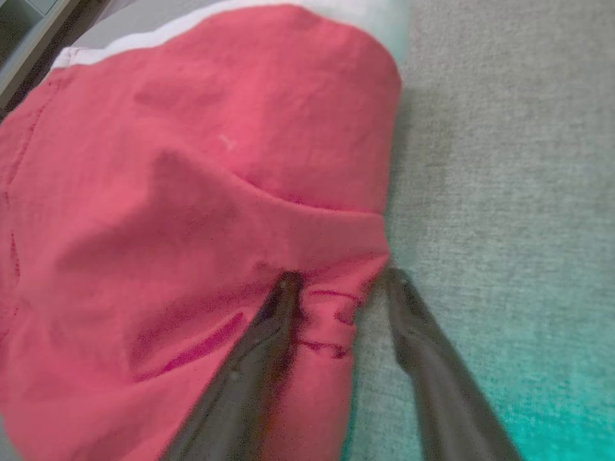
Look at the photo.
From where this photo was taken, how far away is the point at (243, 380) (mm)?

The distance from the camera to the point at (243, 380) is 70 millimetres.

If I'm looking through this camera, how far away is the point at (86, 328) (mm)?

The depth of the point at (86, 328) is 101 millimetres.

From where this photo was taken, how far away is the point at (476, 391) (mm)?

Seen from the camera, the point at (476, 391) lies at a depth of 60 millimetres.

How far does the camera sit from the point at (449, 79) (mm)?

Seen from the camera, the point at (449, 79) lies at a depth of 110 millimetres.

